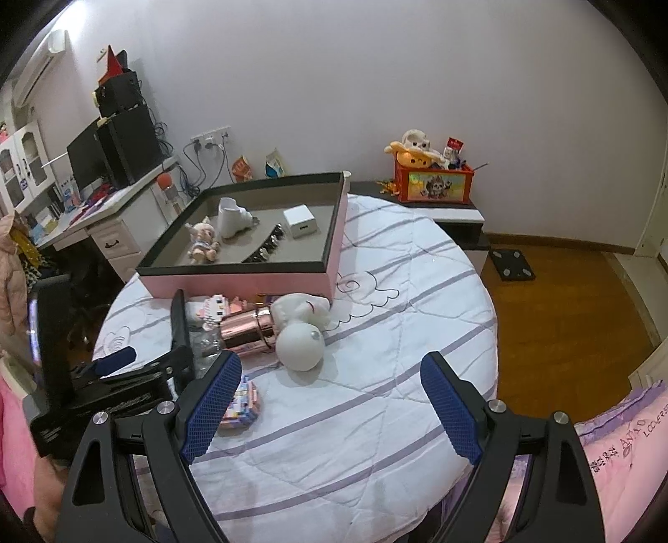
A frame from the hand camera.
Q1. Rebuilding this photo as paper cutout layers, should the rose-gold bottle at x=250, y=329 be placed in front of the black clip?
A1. Yes

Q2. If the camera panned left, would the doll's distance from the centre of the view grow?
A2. No

